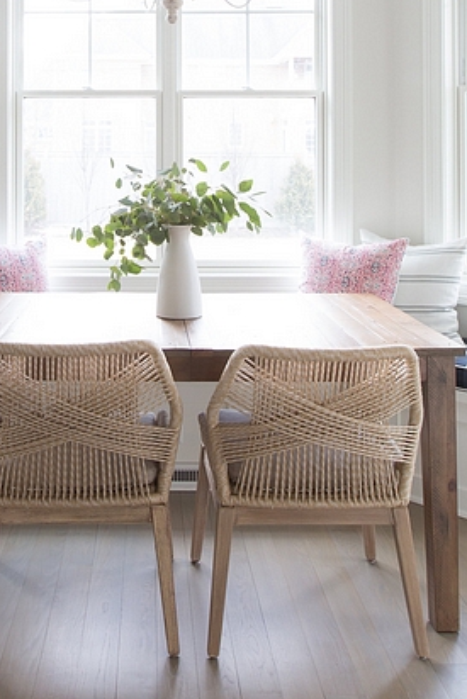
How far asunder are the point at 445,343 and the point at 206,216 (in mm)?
799

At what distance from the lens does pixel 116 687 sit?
2352 millimetres

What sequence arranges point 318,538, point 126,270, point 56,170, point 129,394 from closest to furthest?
point 129,394 → point 126,270 → point 318,538 → point 56,170

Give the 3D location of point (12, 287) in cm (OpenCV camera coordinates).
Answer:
(-87, -25, 372)

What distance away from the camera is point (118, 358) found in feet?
7.22

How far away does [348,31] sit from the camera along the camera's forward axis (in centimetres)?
393

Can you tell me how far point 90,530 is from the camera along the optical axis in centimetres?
339

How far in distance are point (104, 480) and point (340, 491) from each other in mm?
570

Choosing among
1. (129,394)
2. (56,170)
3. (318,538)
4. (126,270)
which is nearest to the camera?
(129,394)

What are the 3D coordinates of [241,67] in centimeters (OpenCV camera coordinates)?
(4, -123, 401)

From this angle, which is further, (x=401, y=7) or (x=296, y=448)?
(x=401, y=7)

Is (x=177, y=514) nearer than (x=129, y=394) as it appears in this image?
No

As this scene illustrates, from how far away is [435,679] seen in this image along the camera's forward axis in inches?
95.2

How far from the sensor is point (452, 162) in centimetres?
392

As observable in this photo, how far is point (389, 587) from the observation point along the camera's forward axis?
296 cm

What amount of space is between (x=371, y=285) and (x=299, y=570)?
1.19 meters

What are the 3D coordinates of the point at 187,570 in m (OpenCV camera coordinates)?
(-0.14, 0.66, 3.03)

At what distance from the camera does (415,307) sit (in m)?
3.82

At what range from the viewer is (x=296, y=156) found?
4090 mm

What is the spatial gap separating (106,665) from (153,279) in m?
1.93

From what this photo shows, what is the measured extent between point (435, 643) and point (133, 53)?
2.63m

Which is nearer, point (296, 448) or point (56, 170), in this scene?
point (296, 448)

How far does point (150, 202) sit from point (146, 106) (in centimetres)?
135
